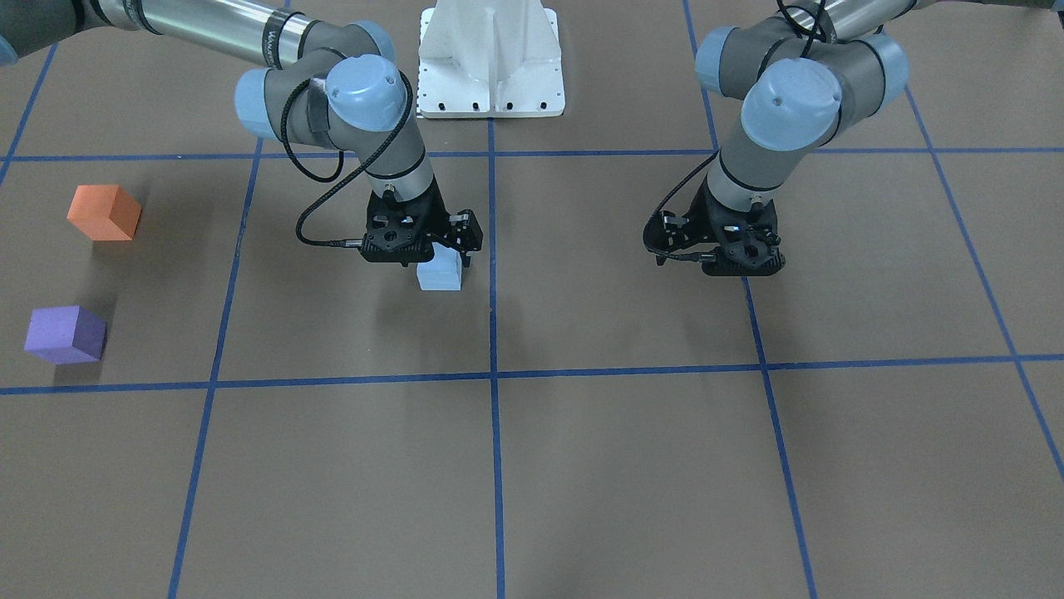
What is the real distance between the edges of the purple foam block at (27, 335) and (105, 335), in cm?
8.4
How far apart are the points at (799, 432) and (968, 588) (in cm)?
27.6
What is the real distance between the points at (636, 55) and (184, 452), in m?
1.016
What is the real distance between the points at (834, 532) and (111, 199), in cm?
112.8
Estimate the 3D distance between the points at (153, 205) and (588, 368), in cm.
74.0
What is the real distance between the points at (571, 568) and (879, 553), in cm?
40.9
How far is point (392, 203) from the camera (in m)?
0.666
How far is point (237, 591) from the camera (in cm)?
70.6
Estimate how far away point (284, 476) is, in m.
0.765
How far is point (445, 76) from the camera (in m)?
1.049
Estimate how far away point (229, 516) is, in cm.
74.6
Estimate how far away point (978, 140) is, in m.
1.069
